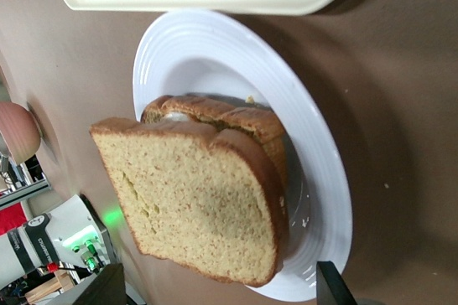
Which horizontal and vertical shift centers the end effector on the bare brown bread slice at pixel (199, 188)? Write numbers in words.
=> left by one centimetre and up by three centimetres
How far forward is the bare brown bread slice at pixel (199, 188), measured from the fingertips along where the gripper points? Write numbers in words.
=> three centimetres
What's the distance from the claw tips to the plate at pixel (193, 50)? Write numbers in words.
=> thirteen centimetres
